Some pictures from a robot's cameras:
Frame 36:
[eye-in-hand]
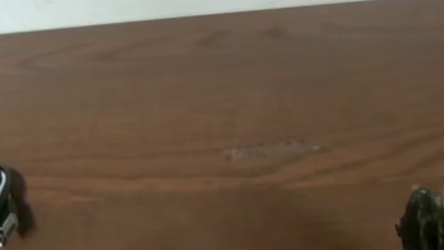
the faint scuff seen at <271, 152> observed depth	36 centimeters
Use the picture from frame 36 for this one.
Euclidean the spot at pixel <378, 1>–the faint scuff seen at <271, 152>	36 centimeters
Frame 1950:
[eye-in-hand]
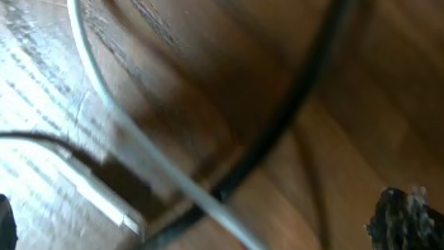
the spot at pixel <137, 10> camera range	11 centimeters
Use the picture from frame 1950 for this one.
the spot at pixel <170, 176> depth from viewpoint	13 centimeters
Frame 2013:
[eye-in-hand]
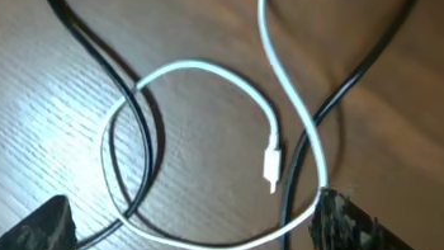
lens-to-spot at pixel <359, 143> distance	22 centimeters
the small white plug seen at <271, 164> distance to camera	23 centimeters
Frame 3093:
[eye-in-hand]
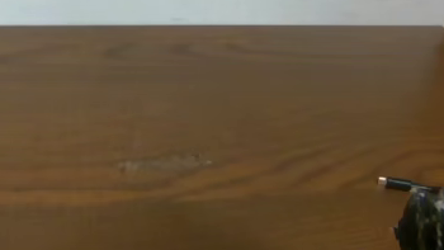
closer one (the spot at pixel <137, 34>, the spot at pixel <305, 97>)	the spot at pixel <305, 97>
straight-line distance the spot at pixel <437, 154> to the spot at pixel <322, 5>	31 centimeters
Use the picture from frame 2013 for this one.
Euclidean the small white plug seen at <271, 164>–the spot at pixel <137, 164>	8 centimeters
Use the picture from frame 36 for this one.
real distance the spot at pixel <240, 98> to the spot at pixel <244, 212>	15 centimeters
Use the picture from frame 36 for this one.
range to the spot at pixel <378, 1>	60 centimeters
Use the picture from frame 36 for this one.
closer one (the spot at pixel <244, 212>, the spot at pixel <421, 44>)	the spot at pixel <244, 212>
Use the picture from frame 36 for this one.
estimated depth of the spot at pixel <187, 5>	59 centimeters
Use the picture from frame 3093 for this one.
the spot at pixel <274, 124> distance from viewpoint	43 centimeters
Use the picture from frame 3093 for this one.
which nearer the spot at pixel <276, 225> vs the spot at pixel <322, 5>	the spot at pixel <276, 225>
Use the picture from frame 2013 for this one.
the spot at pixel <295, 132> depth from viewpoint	23 centimeters
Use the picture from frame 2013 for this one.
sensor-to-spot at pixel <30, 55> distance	23 centimeters
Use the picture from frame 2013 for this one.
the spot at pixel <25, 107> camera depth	24 centimeters
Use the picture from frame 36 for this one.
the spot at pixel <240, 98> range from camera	43 centimeters
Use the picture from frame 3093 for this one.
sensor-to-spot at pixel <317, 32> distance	64 centimeters
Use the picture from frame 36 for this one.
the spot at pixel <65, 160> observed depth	37 centimeters
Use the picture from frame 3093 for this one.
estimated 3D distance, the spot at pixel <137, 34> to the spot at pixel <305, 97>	25 centimeters
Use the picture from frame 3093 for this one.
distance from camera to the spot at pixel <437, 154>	42 centimeters
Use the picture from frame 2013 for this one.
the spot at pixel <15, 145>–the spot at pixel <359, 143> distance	20 centimeters
